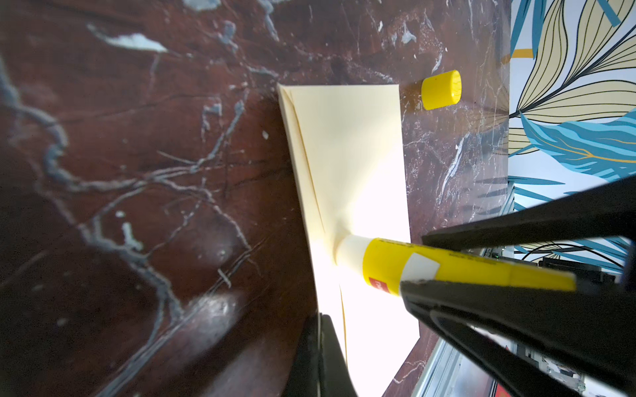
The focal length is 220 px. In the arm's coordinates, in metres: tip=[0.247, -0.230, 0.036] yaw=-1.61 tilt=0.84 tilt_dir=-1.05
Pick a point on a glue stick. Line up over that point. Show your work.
Glue stick: at (387, 262)
Where the gripper would land: (287, 303)
Offset right in the picture ≈ 0.029 m
Offset up in the picture ≈ 0.022 m
Picture right, in the arm's axes = (cos(yaw), sin(yaw)) = (cos(-1.61), sin(-1.61)) = (-0.039, -0.999)
Picture up, in the arm's axes = (-sin(yaw), cos(yaw)) = (0.999, -0.039)
Move = offset right × picture right + offset up × picture up = 0.029 × (-0.039, -0.999) + 0.022 × (0.999, -0.039) = (0.021, -0.030) m
Goal = tip + move = (0.247, -0.230) + (0.021, -0.030) = (0.268, -0.260) m
Distance to move = √(0.021² + (-0.030)²) = 0.037 m
Already lined up (within 0.02 m)? 0.037 ≥ 0.02, so no
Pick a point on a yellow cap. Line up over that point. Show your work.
Yellow cap: at (442, 86)
Where the gripper would land: (287, 303)
Offset right in the picture ≈ 0.143 m
Offset up in the picture ≈ 0.131 m
Picture right, in the arm's axes = (cos(yaw), sin(yaw)) = (cos(-1.61), sin(-1.61)) = (-0.039, -0.999)
Picture up, in the arm's axes = (-sin(yaw), cos(yaw)) = (0.999, -0.039)
Move = offset right × picture right + offset up × picture up = 0.143 × (-0.039, -0.999) + 0.131 × (0.999, -0.039) = (0.125, -0.148) m
Goal = tip + move = (0.247, -0.230) + (0.125, -0.148) = (0.372, -0.378) m
Distance to move = √(0.125² + (-0.148)²) = 0.194 m
Already lined up (within 0.02 m)? 0.194 ≥ 0.02, so no
